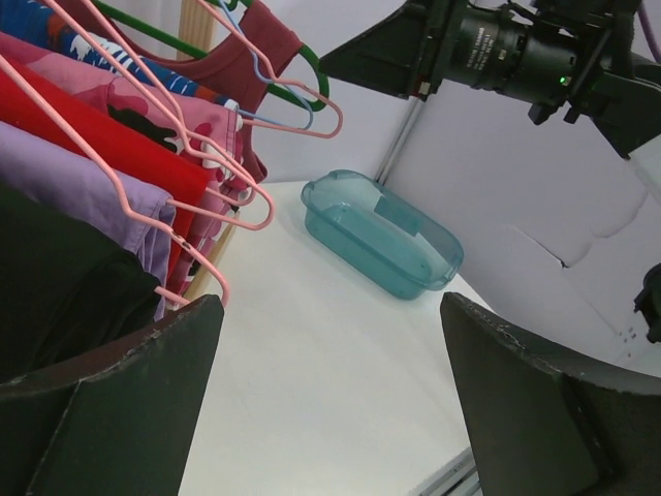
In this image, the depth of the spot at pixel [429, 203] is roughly 112 cm.
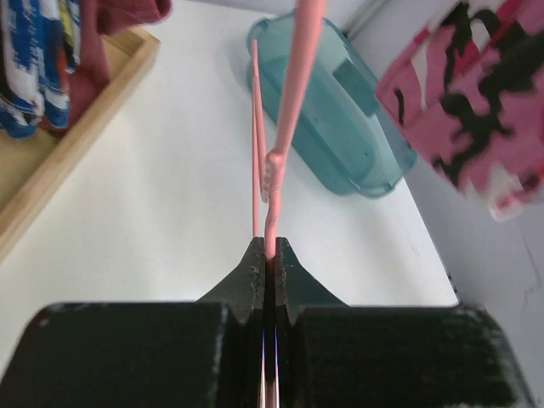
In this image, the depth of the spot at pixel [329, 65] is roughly 70 cm.
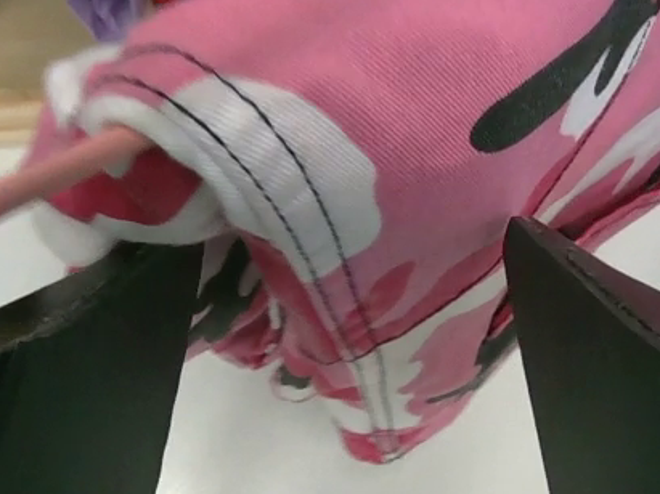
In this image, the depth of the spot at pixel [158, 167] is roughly 11 cm.
